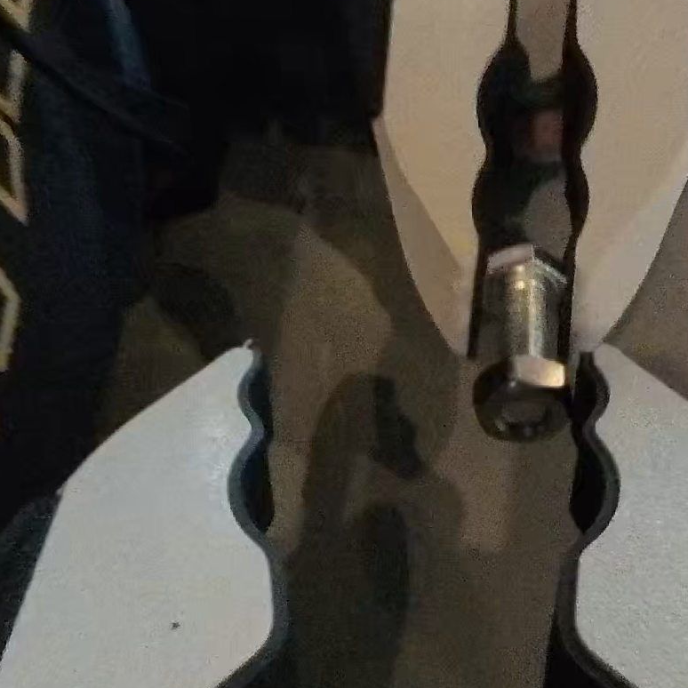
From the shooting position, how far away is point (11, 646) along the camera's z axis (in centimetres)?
7.2

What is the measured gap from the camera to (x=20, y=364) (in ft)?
0.454

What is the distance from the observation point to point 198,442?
10.1cm

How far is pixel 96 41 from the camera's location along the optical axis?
7.47 inches

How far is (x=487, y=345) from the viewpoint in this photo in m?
0.207

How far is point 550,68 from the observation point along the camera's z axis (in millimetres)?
194

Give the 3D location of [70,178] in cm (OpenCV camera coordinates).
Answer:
(-5.6, -3.4, 16.5)

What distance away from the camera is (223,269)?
240 millimetres

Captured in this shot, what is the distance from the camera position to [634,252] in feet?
0.483

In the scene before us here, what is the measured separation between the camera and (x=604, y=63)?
6.08 inches
